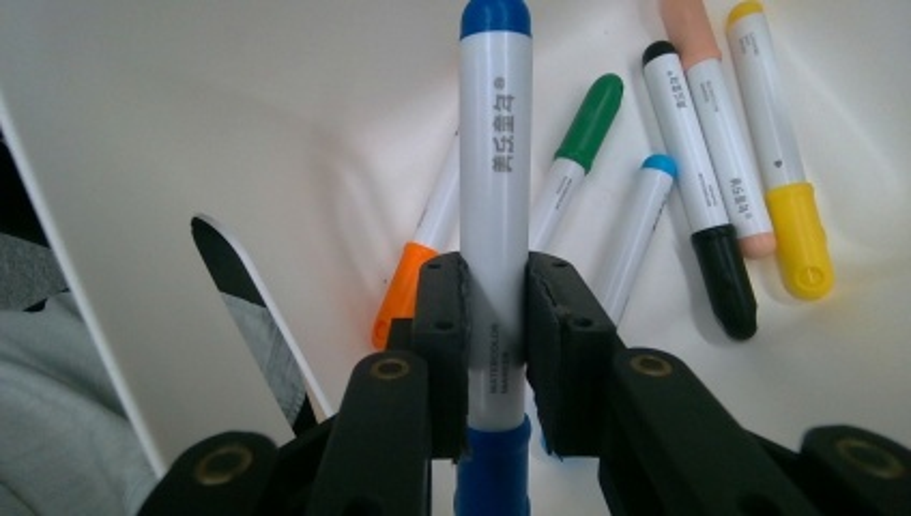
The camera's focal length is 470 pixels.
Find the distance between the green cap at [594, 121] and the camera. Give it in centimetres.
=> 20.8 centimetres
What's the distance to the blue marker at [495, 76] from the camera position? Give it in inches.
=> 3.7 inches
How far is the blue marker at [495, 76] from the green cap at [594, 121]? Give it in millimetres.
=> 129 millimetres
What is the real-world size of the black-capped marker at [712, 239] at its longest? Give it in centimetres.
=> 13.9 centimetres
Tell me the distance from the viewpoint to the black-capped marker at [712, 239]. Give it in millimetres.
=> 195 millimetres
